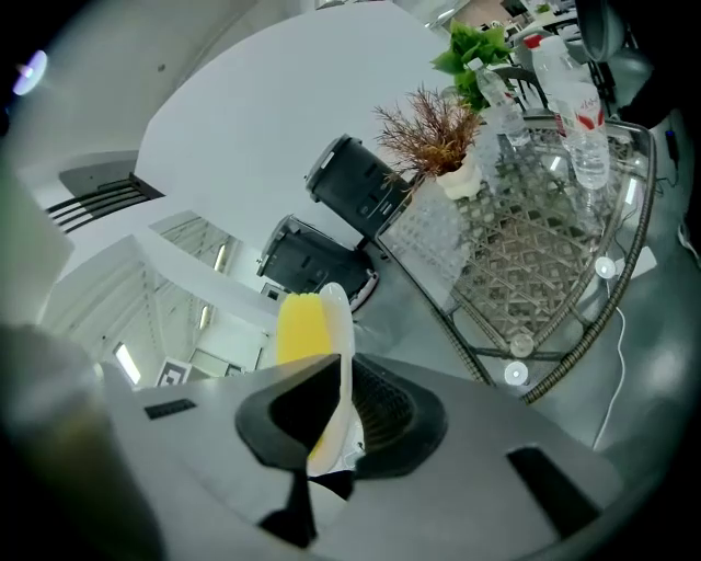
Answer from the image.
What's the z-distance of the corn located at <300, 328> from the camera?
around 13.3 cm
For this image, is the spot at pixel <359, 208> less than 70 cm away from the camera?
nope
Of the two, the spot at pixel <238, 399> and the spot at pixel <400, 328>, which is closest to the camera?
the spot at pixel <238, 399>
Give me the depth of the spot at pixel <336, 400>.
around 9.7 cm
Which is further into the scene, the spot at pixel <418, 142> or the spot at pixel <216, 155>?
the spot at pixel <216, 155>
